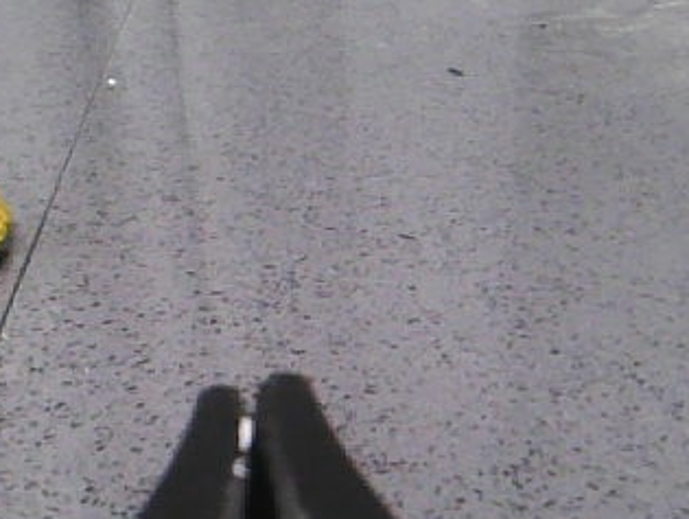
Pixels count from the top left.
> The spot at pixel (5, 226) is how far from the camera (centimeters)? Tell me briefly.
The camera is separated from the spot at pixel (5, 226) by 33.9 cm.
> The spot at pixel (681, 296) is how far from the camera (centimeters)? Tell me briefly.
The camera is separated from the spot at pixel (681, 296) by 33.3 cm.
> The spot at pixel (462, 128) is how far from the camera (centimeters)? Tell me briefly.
The camera is separated from the spot at pixel (462, 128) by 44.8 cm.
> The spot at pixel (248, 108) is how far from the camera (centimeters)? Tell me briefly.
The camera is separated from the spot at pixel (248, 108) by 46.2 cm.
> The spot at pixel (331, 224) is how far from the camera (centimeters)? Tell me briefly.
The camera is separated from the spot at pixel (331, 224) by 36.7 cm.
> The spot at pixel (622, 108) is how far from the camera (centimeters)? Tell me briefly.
The camera is separated from the spot at pixel (622, 108) by 47.4 cm.
